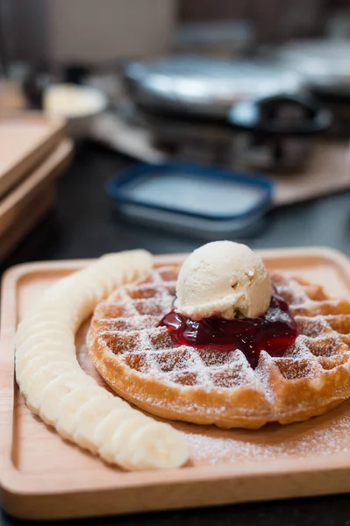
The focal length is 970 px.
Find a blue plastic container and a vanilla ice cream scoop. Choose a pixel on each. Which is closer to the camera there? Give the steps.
Blue plastic container: pixel (192, 197), depth: about 86.1 cm
Vanilla ice cream scoop: pixel (223, 282), depth: about 57.5 cm
Compare the depths: 57.5 < 86.1
Answer: vanilla ice cream scoop
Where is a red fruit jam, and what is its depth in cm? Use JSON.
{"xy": [239, 330], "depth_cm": 57.6}
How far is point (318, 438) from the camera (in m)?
0.535
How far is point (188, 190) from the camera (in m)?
0.875
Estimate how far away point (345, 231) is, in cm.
84.4
